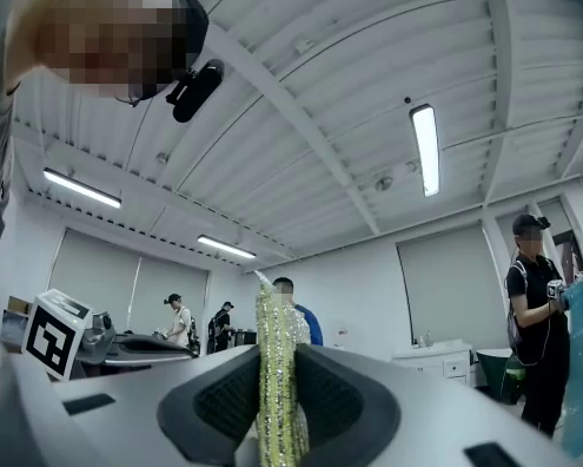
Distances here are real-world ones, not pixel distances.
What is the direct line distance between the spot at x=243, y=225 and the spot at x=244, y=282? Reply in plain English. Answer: Around 8 ft.
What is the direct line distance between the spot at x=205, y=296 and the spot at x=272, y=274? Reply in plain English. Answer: Around 6 ft.
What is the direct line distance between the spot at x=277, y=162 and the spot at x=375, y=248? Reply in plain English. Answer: Around 8 ft.
